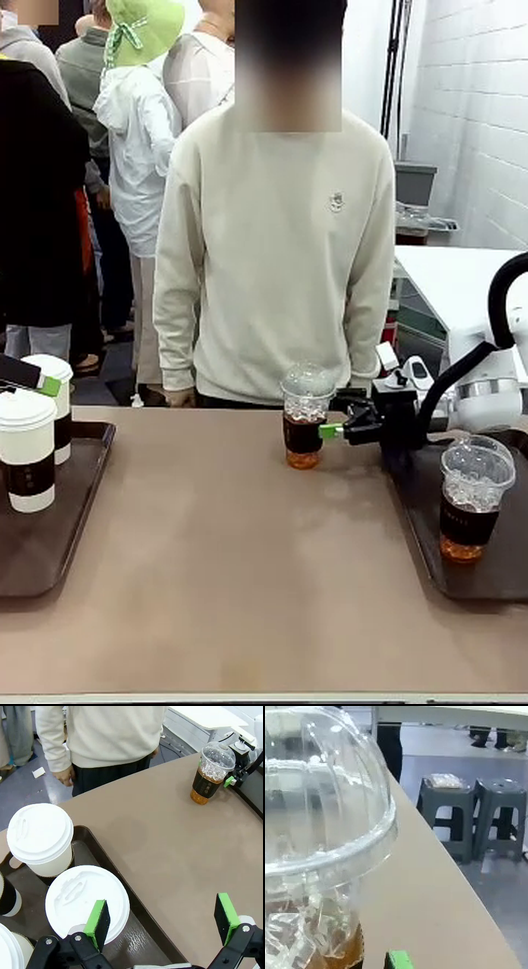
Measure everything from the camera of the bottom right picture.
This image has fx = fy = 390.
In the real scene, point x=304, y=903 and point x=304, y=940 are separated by 14 millimeters, point to point.
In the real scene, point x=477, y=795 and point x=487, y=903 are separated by 629 millimeters, point to point.
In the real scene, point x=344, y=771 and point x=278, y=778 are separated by 17 millimeters, point to point.
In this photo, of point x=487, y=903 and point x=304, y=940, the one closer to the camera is point x=304, y=940.
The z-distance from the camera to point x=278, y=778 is 90 millimeters.
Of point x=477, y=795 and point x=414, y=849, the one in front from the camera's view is point x=414, y=849.
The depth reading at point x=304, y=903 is 104 millimeters.
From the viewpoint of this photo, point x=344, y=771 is 97 millimeters away.
